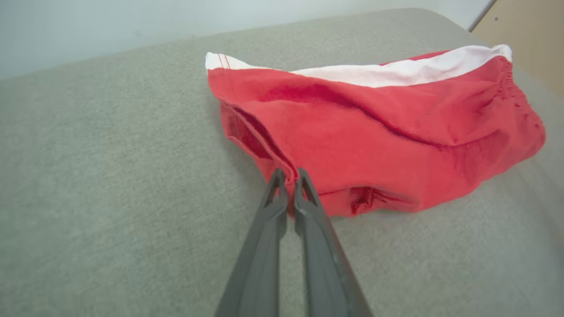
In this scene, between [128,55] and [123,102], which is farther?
[128,55]

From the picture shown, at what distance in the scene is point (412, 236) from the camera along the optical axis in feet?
0.544

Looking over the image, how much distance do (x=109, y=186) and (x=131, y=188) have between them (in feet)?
0.047

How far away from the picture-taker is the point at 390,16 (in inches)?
16.56

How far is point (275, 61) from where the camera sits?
0.255 metres

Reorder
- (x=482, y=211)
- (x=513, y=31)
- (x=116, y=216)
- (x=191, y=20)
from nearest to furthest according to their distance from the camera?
(x=116, y=216)
(x=482, y=211)
(x=191, y=20)
(x=513, y=31)

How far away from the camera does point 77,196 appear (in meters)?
0.132

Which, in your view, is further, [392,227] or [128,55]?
[128,55]

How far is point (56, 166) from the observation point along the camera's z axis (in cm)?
13.9

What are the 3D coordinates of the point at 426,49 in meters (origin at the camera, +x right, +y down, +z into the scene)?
(0.244, -0.201, 0.350)

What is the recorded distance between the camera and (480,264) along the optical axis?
6.69 inches

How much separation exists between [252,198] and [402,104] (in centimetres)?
16.1

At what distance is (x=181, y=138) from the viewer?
6.64 inches

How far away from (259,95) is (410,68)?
0.169 metres

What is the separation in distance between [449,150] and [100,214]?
270mm

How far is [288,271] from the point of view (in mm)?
134

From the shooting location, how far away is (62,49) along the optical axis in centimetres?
31.3

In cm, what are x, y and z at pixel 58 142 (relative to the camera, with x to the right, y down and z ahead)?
(-16.6, -1.9, 14.9)

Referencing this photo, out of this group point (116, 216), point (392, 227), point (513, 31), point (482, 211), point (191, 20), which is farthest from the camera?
point (513, 31)

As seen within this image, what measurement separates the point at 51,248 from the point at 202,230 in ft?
0.279

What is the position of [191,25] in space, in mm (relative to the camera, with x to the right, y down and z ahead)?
(-171, -270, 391)

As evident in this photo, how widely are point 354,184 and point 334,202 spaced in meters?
0.018
